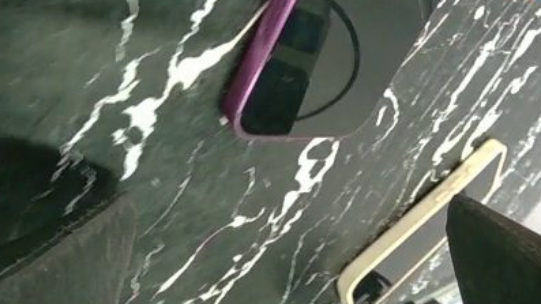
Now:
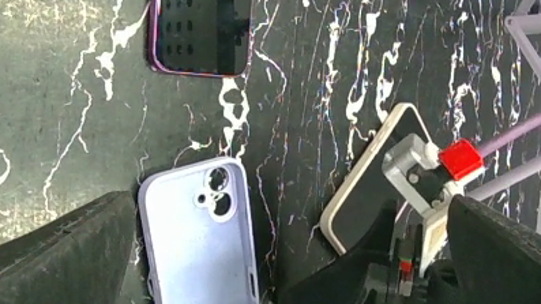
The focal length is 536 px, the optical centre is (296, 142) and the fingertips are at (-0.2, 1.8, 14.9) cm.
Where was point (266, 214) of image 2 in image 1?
[287, 280]
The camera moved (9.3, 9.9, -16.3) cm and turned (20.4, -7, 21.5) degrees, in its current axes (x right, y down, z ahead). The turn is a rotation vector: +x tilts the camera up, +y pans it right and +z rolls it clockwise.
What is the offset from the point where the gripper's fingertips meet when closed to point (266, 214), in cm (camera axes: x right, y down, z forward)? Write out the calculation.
Same point in image 1: (287, 280)
Lens distortion: small
Corrected for the turn = (287, 280) rotated by (-20.4, 7, -21.5) degrees = (458, 492)
Parallax in y = 492 − 214 = 278 px
Pixels from centre = 492 − 142 = 350 px
Depth = (focal length × move down − pixels from centre × move ahead) ÷ parallax = (536 × 9.9 − 350 × (-16.3)) ÷ 278 = (5306.4 − (-5705)) ÷ 278 = 11011.4 ÷ 278 = 39.6 cm
Right of the camera = (x − centre x) × depth ÷ focal length = (266 − 296) × 39.6 ÷ 536 = -2.2 cm
Down from the camera = (y − centre y) × depth ÷ focal length = (214 − 142) × 39.6 ÷ 536 = 5.3 cm
Offset = (right, down, depth) − fingertips = (-2.2, 5.3, 39.6) − (-0.2, 1.8, 14.9) = (-2.0, 3.5, 24.7) cm
Between the fingers? no
